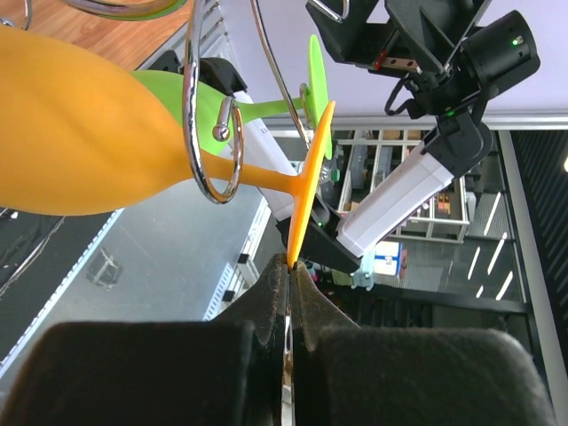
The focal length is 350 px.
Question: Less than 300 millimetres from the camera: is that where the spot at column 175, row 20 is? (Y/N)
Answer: N

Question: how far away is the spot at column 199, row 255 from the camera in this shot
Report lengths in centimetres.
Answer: ~71.6 centimetres

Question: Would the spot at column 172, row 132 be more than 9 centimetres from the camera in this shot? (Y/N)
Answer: Y

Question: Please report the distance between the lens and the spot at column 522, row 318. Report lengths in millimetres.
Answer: ~3819 millimetres

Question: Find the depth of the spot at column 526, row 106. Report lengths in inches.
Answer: ~27.8 inches

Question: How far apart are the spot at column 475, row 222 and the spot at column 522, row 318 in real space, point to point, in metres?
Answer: ~1.208 metres

